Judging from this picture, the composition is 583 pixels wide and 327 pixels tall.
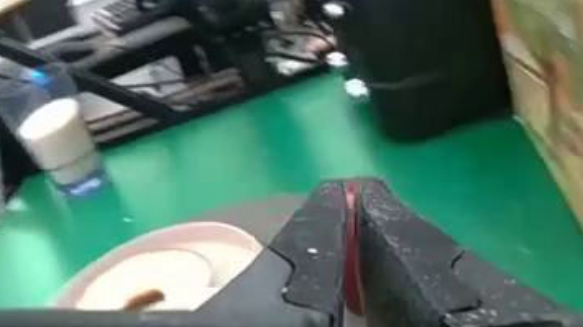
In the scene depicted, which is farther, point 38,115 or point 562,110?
point 38,115

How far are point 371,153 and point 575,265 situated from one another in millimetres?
241

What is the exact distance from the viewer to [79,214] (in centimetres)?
64.9

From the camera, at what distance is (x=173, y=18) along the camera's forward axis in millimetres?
1306

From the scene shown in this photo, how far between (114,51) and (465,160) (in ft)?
3.140

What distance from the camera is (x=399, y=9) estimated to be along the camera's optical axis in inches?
18.15

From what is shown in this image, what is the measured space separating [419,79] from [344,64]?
0.173 m

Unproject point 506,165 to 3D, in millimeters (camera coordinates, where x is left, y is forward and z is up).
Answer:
(-184, 448, -1)

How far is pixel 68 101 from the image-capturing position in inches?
26.47

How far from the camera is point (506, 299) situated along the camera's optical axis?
0.062 meters

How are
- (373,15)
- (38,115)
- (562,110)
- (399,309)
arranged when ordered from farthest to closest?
(38,115), (373,15), (562,110), (399,309)

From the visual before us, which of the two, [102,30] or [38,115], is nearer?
[38,115]

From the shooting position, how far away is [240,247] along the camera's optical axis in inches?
17.64

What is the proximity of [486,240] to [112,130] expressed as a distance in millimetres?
626

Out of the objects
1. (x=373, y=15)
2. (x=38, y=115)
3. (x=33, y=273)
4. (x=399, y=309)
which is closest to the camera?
(x=399, y=309)

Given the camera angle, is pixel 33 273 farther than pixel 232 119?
No

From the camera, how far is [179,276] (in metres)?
0.445

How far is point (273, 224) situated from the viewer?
1.594 feet

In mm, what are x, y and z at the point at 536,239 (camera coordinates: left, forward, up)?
(-168, 363, -51)

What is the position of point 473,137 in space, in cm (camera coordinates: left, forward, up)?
(-17.6, 50.5, 2.6)

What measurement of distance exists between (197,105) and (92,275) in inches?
14.81

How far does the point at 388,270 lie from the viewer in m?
0.076

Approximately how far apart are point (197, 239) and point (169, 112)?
373 mm
